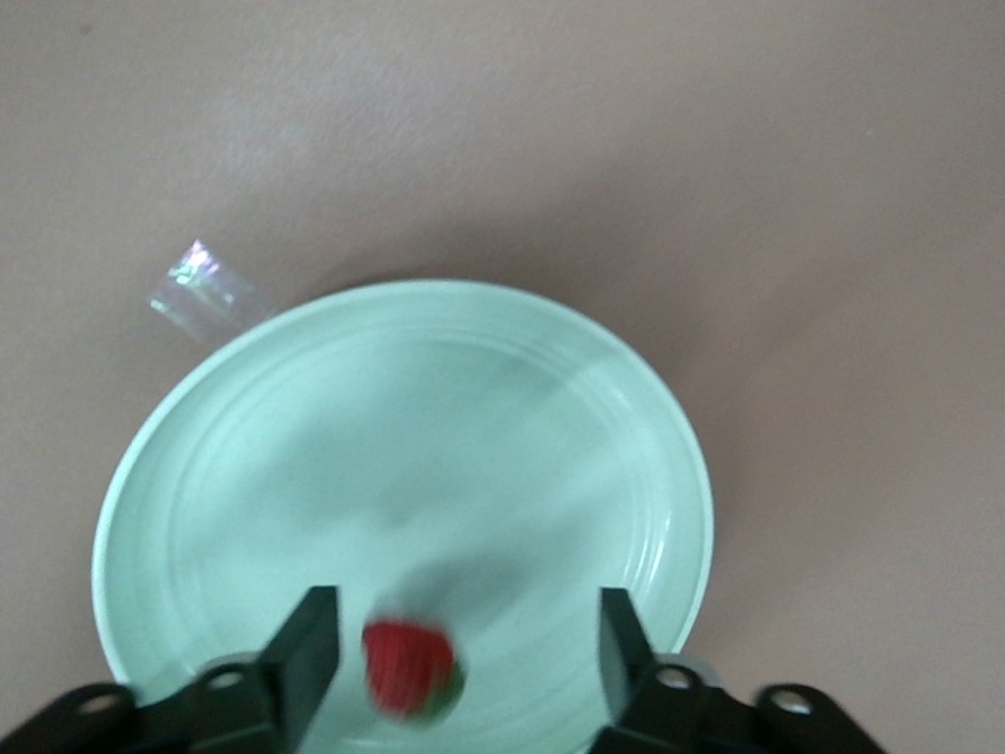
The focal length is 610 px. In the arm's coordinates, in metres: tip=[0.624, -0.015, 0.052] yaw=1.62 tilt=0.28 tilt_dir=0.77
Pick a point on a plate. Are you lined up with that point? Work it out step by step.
Plate: pixel (391, 472)
Going straight down, the gripper lands at: (449, 516)
Gap right in the picture ≈ -0.019 m
Gap up in the picture ≈ 0.019 m
Picture right, in the arm's axes = (cos(yaw), sin(yaw)) = (cos(1.62), sin(1.62)) = (-0.049, 0.999)
Picture up, in the arm's axes = (-sin(yaw), cos(yaw)) = (-0.999, -0.049)
Move = gap right * picture right + gap up * picture up = -0.019 * (-0.049, 0.999) + 0.019 * (-0.999, -0.049) = (-0.018, -0.020) m
Target = tip + move = (0.624, -0.015) + (-0.018, -0.020) = (0.606, -0.035) m
Length of the move = sqrt((-0.018)^2 + (-0.020)^2) = 0.027 m
Lined up (within 0.02 m)? 0.027 >= 0.02, so no
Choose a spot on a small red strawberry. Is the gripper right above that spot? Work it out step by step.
Small red strawberry: pixel (410, 666)
Going straight down, the gripper lands at: (449, 516)
Gap right in the picture ≈ -0.018 m
Gap up in the picture ≈ -0.032 m
Picture right, in the arm's axes = (cos(yaw), sin(yaw)) = (cos(1.62), sin(1.62)) = (-0.049, 0.999)
Picture up, in the arm's axes = (-sin(yaw), cos(yaw)) = (-0.999, -0.049)
Move = gap right * picture right + gap up * picture up = -0.018 * (-0.049, 0.999) + (-0.032) * (-0.999, -0.049) = (0.033, -0.016) m
Target = tip + move = (0.624, -0.015) + (0.033, -0.016) = (0.657, -0.031) m
Length of the move = sqrt(0.033^2 + (-0.016)^2) = 0.037 m
Lined up (within 0.02 m)? 0.037 >= 0.02, so no
